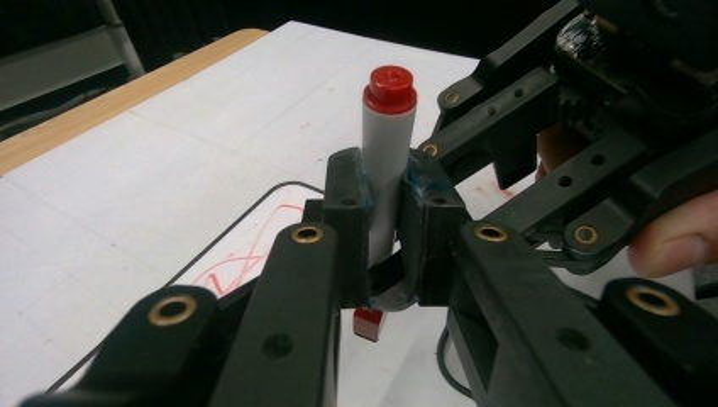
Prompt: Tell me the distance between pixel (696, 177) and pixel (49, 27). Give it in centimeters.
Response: About 174.6 cm.

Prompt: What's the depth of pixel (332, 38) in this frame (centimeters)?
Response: About 51.1 cm.

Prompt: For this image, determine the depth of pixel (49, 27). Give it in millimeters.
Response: About 1260 mm.

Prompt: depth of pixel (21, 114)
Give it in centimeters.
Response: About 128.3 cm.

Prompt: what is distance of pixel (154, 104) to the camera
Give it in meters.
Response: About 0.391 m.

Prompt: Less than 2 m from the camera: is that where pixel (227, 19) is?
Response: Yes.

